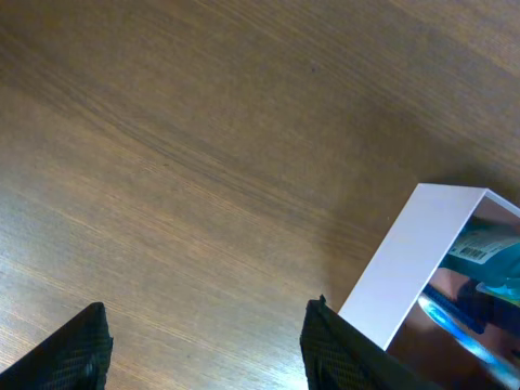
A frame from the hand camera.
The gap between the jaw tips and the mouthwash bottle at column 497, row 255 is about 33.9 cm.
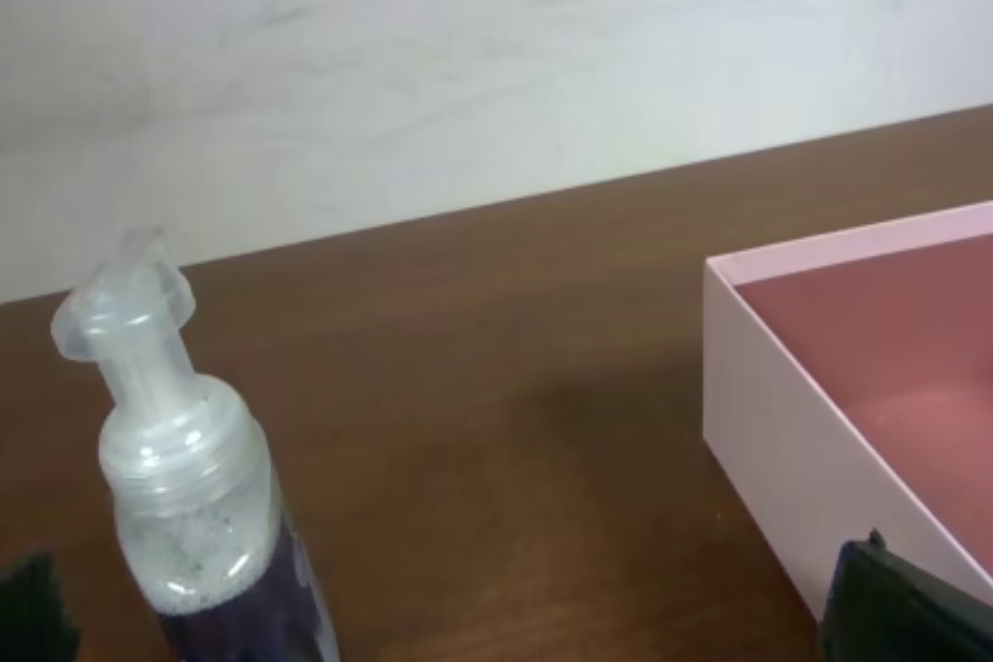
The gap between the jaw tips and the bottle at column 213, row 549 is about 12.7 cm.
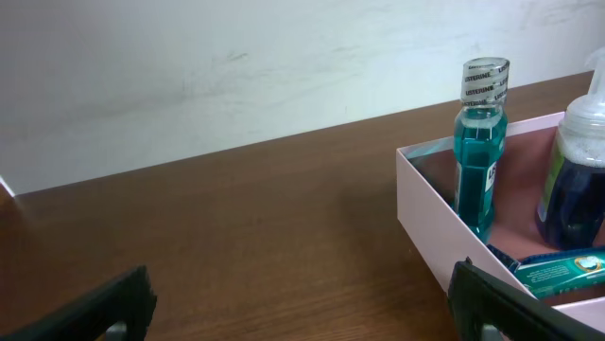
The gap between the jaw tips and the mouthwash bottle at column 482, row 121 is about 21.4 cm.
